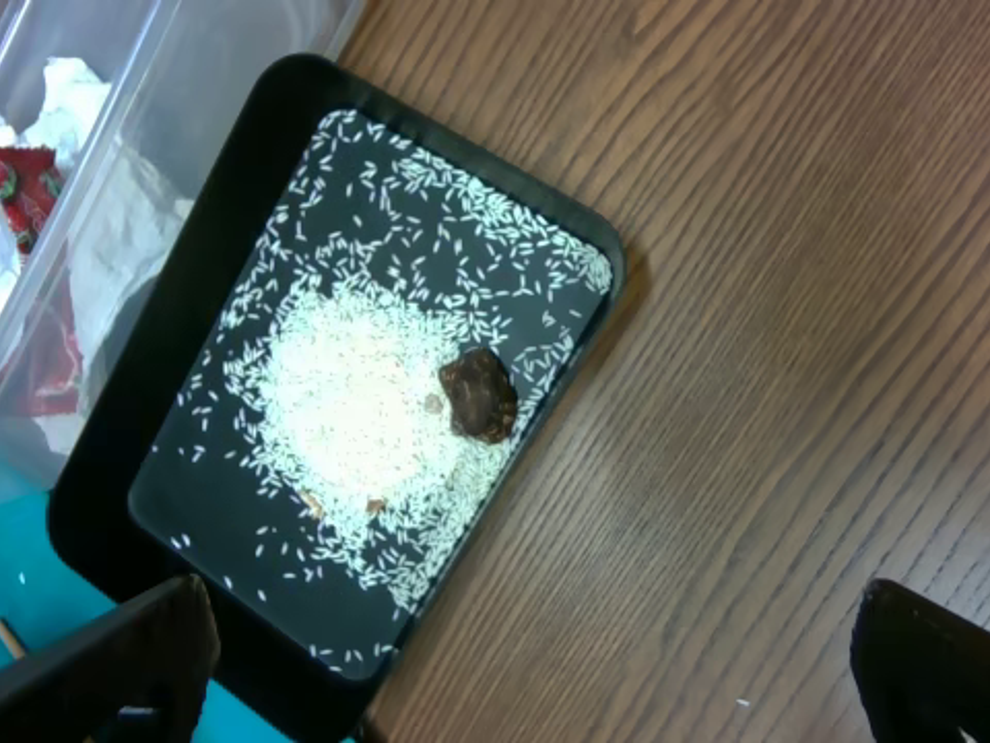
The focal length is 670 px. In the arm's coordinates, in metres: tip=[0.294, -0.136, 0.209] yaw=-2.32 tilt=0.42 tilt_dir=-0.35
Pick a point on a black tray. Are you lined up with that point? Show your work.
Black tray: at (304, 698)
Spot straight below the gripper: (614, 424)
Offset right in the picture: about -0.148 m
Offset up in the picture: about -0.136 m
Picture right, in the arm's axes = (cos(yaw), sin(yaw)) = (cos(-2.32), sin(-2.32)) = (-0.681, -0.732)
Picture up, in the arm's axes = (-sin(yaw), cos(yaw)) = (0.732, -0.681)
Move = offset right * picture right + offset up * picture up = -0.148 * (-0.681, -0.732) + (-0.136) * (0.732, -0.681) = (0.001, 0.201) m
New position = tip + move = (0.294, -0.136) + (0.001, 0.201) = (0.295, 0.065) m
Length of the move = sqrt(0.001^2 + 0.201^2) = 0.201 m
Lined up (within 0.02 m)? 0.201 >= 0.02, so no
